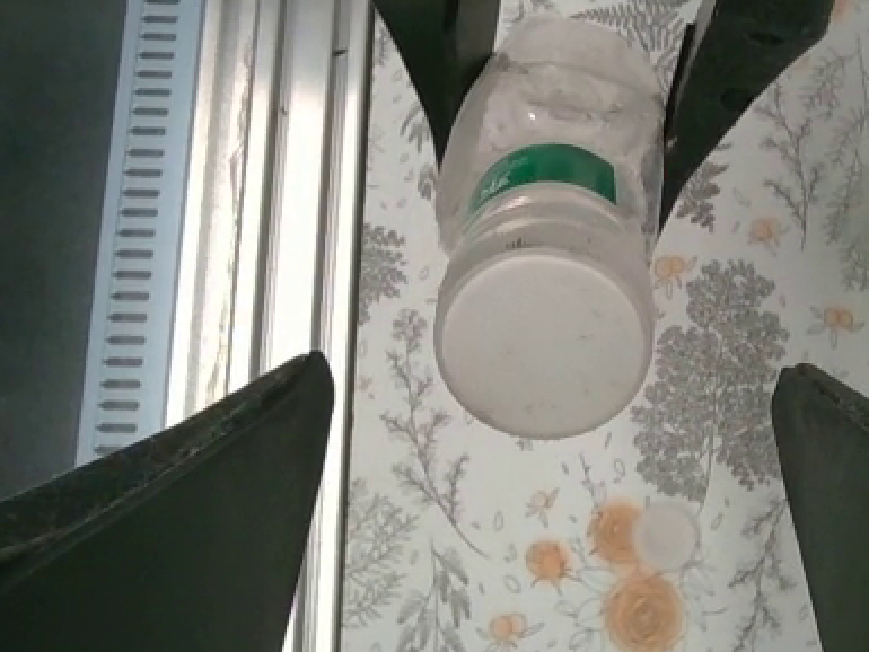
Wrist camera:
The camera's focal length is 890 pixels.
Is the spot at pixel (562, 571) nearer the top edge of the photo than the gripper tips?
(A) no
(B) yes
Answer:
A
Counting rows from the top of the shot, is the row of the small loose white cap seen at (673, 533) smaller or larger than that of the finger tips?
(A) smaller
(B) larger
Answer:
B
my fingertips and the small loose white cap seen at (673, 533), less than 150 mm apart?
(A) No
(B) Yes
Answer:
A
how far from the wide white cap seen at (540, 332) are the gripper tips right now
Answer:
11 mm
